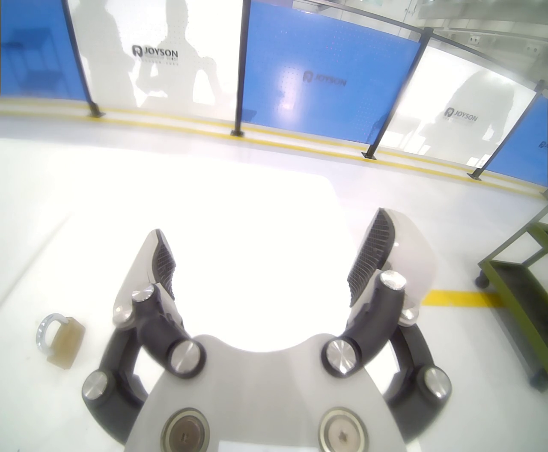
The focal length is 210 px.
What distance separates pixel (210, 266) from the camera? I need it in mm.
315 millimeters.
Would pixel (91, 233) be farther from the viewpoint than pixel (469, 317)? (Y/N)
N.
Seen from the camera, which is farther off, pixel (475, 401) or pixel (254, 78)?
Pixel (254, 78).
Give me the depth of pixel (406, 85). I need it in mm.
1780 millimeters.
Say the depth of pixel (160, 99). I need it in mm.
1916 millimeters.
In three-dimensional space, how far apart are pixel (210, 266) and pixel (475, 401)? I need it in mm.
1226 millimeters.
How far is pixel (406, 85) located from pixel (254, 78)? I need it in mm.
1374 millimeters.
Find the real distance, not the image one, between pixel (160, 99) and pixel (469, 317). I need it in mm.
2835 millimeters.
